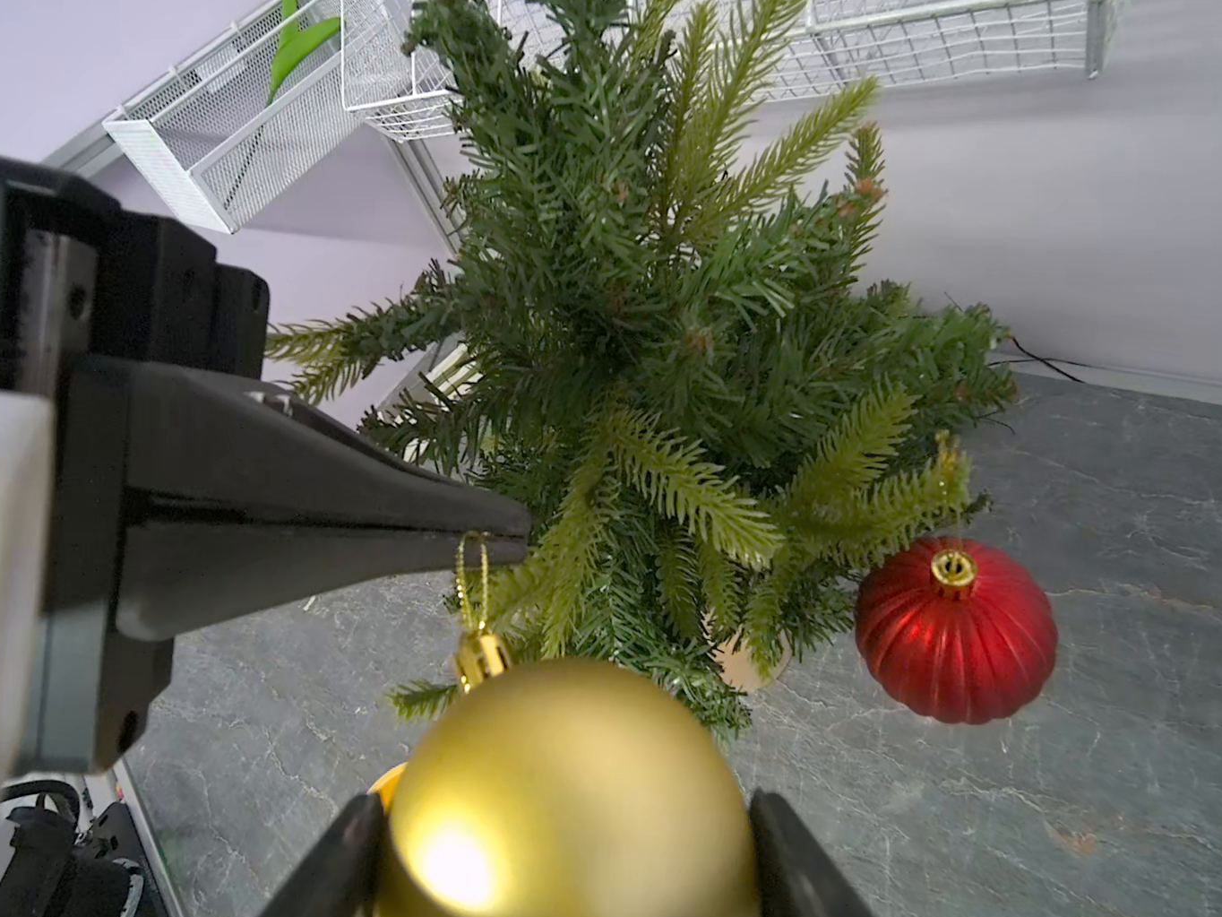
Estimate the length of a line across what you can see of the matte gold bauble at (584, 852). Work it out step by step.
True span ≈ 4.9 cm
Endpoints: (387, 852), (752, 852)
Span in the image = 752 - 387 = 365 px
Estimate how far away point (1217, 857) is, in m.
0.289
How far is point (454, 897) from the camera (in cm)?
7.3
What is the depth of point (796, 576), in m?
0.229
